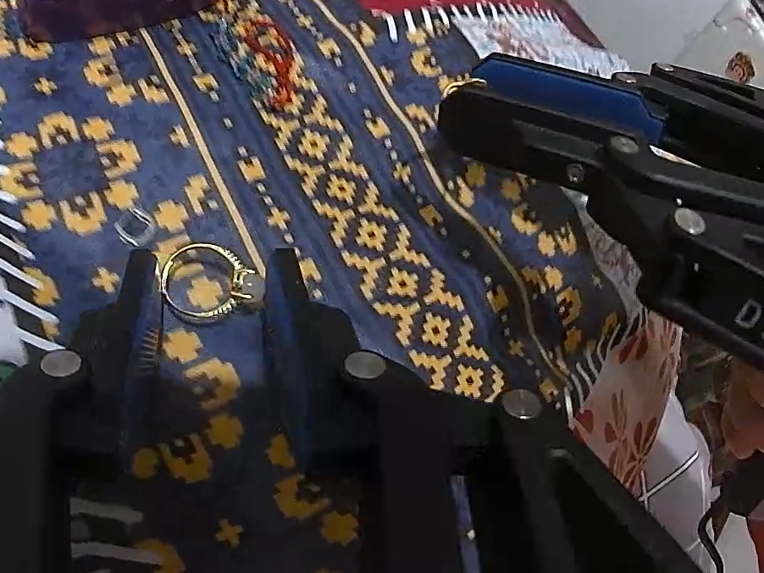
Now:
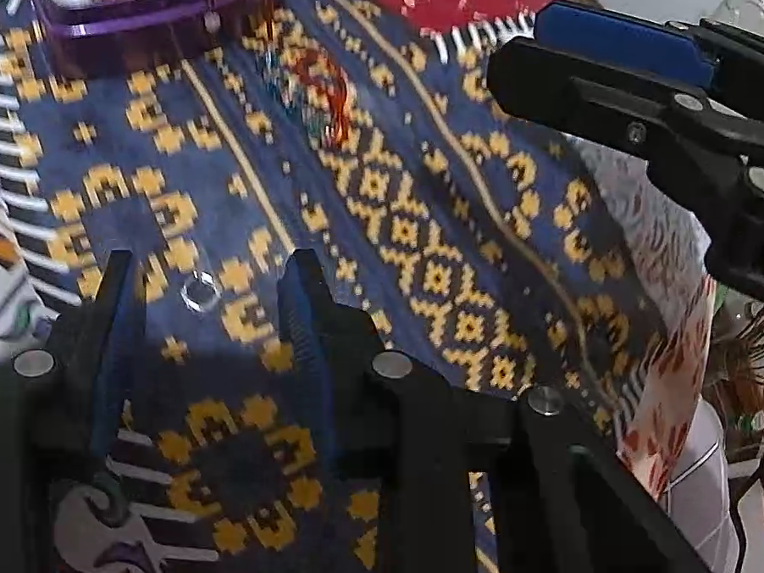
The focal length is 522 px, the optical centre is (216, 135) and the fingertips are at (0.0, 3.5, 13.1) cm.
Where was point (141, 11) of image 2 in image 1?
out of view
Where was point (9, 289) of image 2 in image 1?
out of view
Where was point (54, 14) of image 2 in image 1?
out of view
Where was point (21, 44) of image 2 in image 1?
out of view
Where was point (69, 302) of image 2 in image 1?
[12, 227]
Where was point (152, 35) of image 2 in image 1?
[114, 2]
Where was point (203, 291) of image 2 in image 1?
[137, 227]
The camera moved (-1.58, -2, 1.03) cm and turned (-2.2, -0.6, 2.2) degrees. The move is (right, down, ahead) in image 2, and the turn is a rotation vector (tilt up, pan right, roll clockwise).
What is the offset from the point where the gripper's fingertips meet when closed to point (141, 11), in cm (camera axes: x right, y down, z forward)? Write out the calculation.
In image 1: out of view, so can't triangulate
Depth ≈ 15.2 cm
Right of the camera = (x - centre x) * depth / focal length = (141 - 216) * 15.2 / 522 = -2.2 cm
Down from the camera = (y - centre y) * depth / focal length = (11 - 135) * 15.2 / 522 = -3.6 cm
Offset = (right, down, depth) - fingertips = (-2.2, -3.6, 15.2) - (0.0, 3.5, 13.1) = (-2.2, -7.1, 2.1) cm
Would closing now pinch that exact spot? no
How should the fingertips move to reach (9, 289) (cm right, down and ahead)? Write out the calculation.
In image 1: out of view, so can't triangulate
Depth ≈ 11.3 cm
Right of the camera ≈ -4.9 cm
Down from the camera ≈ 3.6 cm
Offset = (right, down, depth) - fingertips = (-4.9, 3.6, 11.3) - (0.0, 3.5, 13.1) = (-4.9, 0.1, -1.8) cm
Would closing now pinch that exact spot? maybe
